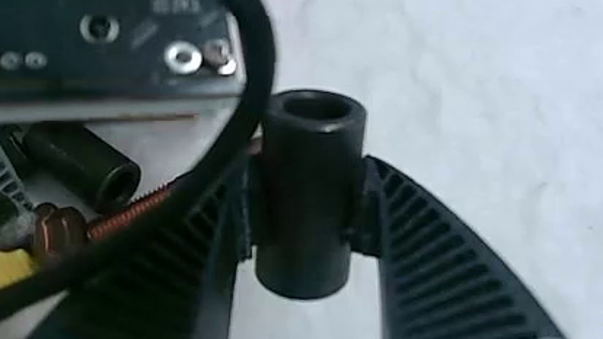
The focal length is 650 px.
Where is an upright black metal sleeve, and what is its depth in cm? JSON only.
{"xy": [309, 239], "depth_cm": 12.9}
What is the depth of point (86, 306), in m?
0.090
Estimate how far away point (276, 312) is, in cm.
19.0
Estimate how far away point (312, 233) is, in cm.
12.9
